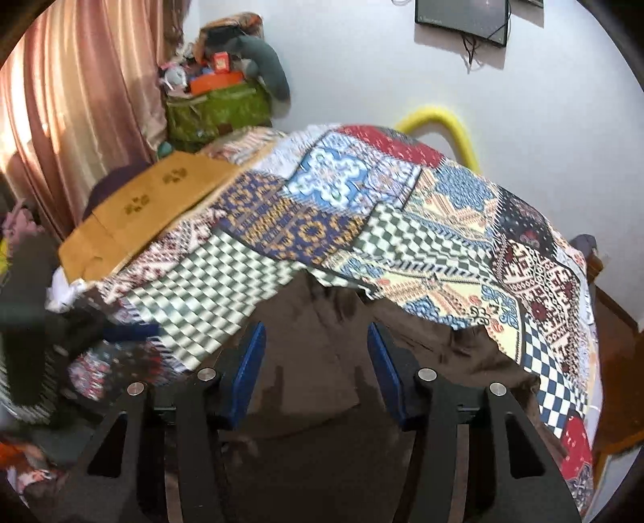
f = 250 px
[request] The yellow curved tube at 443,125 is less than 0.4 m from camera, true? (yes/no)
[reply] no
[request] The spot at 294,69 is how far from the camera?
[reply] 1081 mm
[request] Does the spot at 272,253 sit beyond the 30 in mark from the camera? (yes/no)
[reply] no
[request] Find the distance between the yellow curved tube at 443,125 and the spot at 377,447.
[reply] 1241 mm
